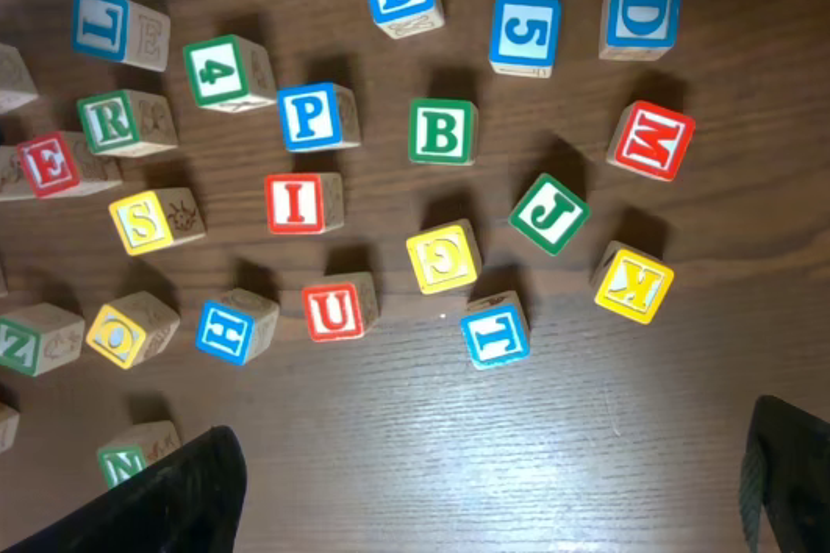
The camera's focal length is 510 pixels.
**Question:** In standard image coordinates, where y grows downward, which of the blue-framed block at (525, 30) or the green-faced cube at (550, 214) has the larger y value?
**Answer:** The green-faced cube

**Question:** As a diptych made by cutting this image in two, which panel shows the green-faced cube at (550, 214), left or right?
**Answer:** Right

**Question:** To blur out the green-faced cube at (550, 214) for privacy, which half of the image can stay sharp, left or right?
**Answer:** Left

